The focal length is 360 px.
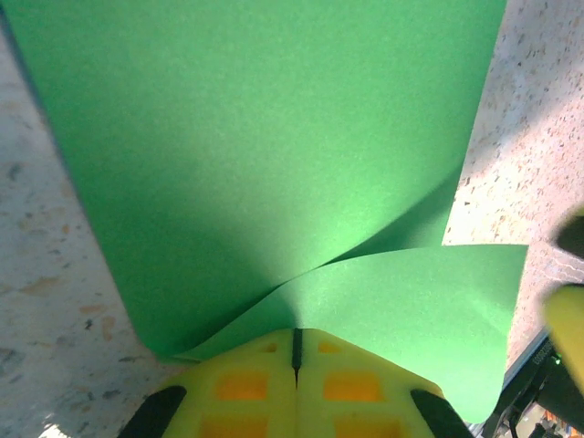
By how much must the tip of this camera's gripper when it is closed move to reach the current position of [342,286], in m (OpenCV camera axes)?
(0.012, -0.016, 0.002)

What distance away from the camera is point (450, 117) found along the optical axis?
0.328 feet

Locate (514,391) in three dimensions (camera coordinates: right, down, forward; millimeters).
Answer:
(218, 169, 344)

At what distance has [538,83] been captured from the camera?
0.130 metres

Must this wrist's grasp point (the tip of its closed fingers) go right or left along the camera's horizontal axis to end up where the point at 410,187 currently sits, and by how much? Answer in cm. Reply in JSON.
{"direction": "right", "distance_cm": 3.2}

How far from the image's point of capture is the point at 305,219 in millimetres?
79

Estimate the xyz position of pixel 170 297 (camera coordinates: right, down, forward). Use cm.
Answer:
(-2.2, 1.5, 6.5)

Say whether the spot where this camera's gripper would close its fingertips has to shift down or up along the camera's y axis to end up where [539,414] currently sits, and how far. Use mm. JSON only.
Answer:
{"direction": "down", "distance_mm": 181}

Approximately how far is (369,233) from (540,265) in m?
0.208

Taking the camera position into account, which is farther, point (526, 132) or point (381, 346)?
point (526, 132)

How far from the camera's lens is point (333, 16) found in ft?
0.211

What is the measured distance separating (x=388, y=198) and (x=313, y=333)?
0.040 meters

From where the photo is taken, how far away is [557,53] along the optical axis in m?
0.130

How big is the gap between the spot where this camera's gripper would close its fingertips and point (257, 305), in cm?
2.2

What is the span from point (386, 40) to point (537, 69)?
3.37 inches

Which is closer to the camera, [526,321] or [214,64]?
[214,64]

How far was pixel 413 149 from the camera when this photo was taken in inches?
3.72

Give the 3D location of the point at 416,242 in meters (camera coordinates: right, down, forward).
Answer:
(0.040, 0.008, 0.114)

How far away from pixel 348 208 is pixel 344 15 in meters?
0.041

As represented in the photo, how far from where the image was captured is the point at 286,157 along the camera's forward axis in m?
0.070

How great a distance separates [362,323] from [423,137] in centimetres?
5.5

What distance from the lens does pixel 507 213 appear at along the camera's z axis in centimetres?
16.1

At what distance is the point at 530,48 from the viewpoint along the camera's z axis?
0.116 meters

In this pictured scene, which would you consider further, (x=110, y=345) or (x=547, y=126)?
(x=547, y=126)

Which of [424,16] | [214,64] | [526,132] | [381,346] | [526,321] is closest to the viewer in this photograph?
[214,64]

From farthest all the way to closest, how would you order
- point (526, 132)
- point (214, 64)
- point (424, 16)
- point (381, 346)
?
point (526, 132)
point (381, 346)
point (424, 16)
point (214, 64)

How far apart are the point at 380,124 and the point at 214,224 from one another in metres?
0.045
